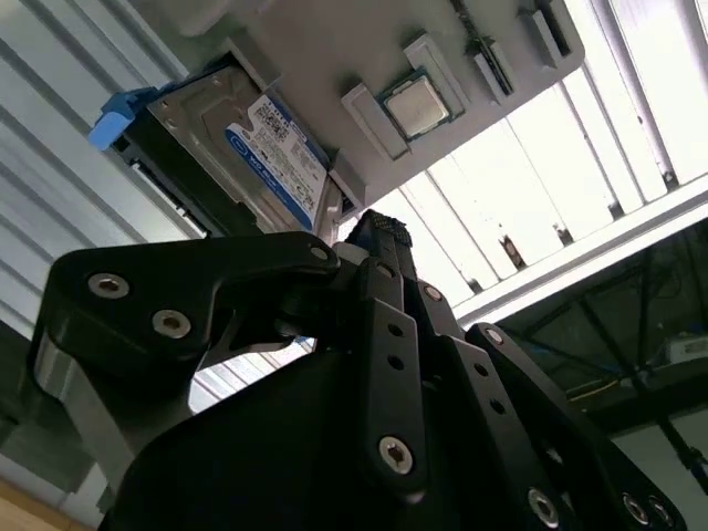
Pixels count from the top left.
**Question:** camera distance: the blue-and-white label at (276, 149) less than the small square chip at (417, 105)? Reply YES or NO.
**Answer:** YES.

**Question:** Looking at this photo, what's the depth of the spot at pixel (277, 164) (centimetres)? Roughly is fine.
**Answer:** 22 centimetres.

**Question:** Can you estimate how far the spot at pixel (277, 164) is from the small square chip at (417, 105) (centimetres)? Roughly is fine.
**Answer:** 11 centimetres.

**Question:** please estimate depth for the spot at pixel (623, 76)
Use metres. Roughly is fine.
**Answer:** 0.28 metres.

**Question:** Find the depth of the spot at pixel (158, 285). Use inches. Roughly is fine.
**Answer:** 3 inches.

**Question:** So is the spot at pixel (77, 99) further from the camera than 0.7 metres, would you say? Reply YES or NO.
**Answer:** NO.

